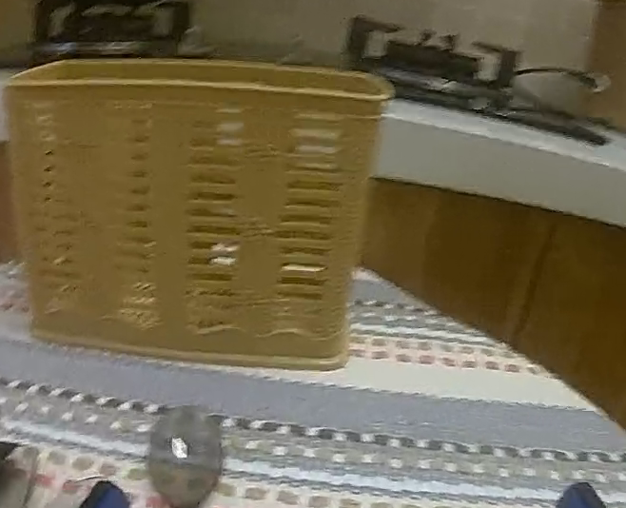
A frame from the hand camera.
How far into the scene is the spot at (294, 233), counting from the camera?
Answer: About 0.280 m
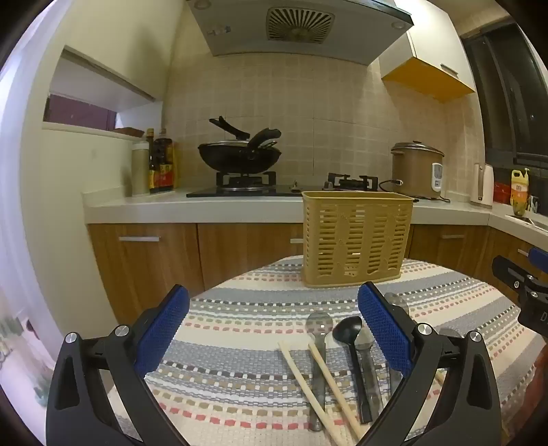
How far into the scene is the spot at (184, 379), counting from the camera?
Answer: About 0.156 m
